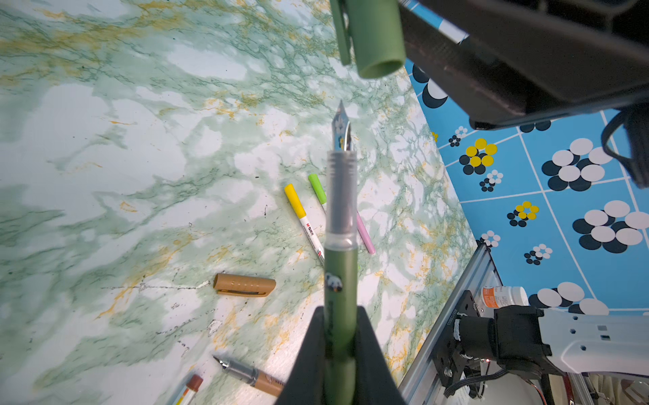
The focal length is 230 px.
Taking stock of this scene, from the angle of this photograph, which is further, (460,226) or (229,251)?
(460,226)

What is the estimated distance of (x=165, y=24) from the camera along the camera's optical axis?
248mm

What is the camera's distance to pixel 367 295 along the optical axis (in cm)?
32.5

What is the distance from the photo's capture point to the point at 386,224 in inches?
15.67

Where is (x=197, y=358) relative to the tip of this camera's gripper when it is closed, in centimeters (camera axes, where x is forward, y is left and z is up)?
(9.4, 11.7, -8.2)

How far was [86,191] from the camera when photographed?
174mm

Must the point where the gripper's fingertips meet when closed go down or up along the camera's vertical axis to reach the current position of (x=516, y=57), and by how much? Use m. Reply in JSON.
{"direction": "up", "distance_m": 0.084}

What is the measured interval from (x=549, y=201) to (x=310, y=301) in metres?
0.624

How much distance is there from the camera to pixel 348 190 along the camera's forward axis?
0.073 m

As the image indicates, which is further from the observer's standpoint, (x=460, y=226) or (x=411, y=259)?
(x=460, y=226)

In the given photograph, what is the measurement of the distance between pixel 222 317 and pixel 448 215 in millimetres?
521

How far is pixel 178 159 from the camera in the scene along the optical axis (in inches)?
8.65

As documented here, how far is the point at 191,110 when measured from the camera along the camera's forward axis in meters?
0.241

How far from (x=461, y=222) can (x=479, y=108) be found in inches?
23.37

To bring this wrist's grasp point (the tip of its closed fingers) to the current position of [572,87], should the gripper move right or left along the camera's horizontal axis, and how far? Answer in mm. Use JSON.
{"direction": "right", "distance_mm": 67}

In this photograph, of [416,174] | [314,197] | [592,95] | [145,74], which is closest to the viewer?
[592,95]

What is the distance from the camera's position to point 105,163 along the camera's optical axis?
0.186m

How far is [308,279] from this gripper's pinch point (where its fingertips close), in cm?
18.9

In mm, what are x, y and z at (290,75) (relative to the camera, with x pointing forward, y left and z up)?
(349, 74, 161)

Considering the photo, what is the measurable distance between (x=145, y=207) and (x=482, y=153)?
2.333ft

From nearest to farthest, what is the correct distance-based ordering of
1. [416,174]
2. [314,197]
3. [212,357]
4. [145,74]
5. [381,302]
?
1. [212,357]
2. [145,74]
3. [314,197]
4. [381,302]
5. [416,174]

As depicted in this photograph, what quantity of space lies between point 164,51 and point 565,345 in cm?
60.0

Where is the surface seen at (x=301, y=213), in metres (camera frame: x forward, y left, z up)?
(0.278, 0.046, -0.029)

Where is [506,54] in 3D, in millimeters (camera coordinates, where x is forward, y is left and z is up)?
(62, -46, 34)

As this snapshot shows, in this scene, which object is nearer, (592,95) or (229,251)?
(592,95)

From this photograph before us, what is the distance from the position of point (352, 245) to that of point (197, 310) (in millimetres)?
195

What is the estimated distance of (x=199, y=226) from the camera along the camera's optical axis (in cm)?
21.5
